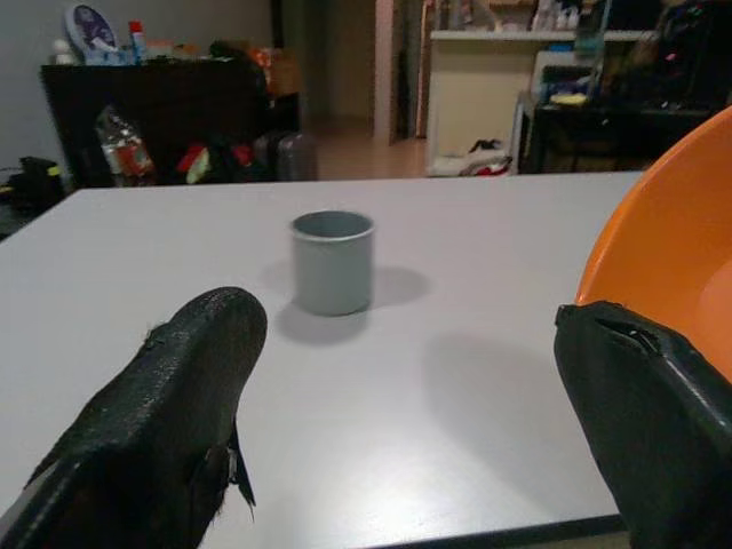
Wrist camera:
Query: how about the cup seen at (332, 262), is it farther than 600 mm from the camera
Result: Nope
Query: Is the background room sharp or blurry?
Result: Somewhat blurry
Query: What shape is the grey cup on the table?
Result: Roughly cylindrical
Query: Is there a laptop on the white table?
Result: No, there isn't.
